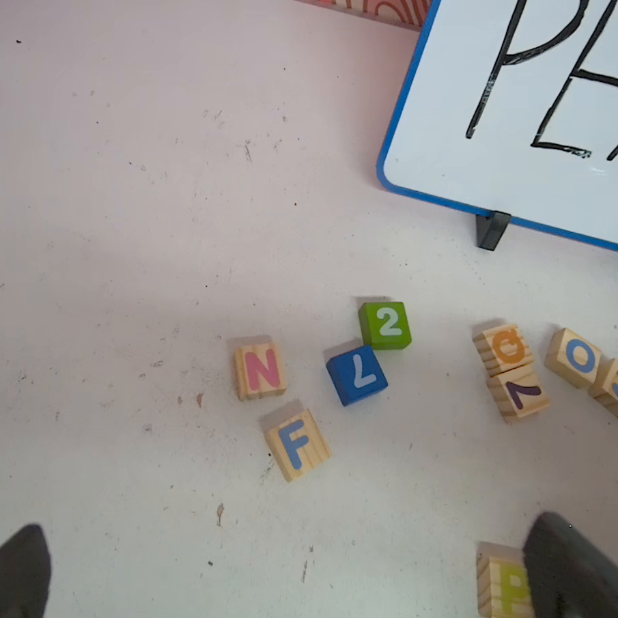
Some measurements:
Would the block at [296, 442] go between two walls 0.01 metres apart? (Y/N)
Answer: N
Depth reading at the block at [296, 442]?
Answer: 0.273 metres
